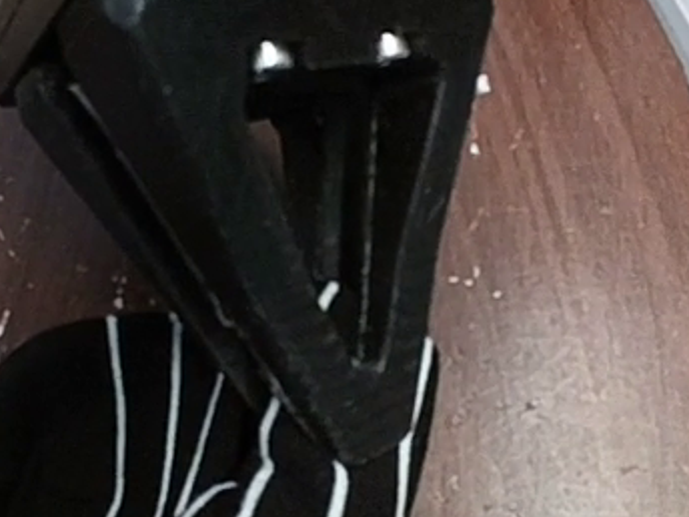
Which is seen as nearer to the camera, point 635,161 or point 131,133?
point 131,133

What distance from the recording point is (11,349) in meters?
0.136

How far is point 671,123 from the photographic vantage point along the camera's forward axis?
0.562 ft

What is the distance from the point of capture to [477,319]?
13.9 centimetres

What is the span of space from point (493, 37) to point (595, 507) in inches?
5.34

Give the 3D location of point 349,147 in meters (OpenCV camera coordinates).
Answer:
(0.001, -0.018, 0.108)

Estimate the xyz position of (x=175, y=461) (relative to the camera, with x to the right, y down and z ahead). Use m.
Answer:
(-0.031, 0.038, 0.120)

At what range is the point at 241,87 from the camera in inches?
3.00

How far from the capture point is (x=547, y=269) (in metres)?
0.146

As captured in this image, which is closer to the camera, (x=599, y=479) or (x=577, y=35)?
(x=599, y=479)

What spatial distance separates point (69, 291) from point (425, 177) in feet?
0.292

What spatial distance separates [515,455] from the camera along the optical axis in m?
0.123

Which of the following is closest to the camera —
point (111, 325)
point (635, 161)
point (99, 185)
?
point (99, 185)

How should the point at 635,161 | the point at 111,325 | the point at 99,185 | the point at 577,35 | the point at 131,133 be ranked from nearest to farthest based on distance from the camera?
1. the point at 131,133
2. the point at 99,185
3. the point at 111,325
4. the point at 635,161
5. the point at 577,35

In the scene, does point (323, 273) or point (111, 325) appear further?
point (111, 325)

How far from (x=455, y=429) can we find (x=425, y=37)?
73 millimetres

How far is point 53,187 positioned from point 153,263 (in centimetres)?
7.7

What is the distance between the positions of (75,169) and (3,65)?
2.5cm

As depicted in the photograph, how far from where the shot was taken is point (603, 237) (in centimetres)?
15.0

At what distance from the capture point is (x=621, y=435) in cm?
12.4

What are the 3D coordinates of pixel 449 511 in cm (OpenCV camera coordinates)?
(2.0, 4.6, 11.7)

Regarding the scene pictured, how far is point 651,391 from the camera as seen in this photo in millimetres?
129
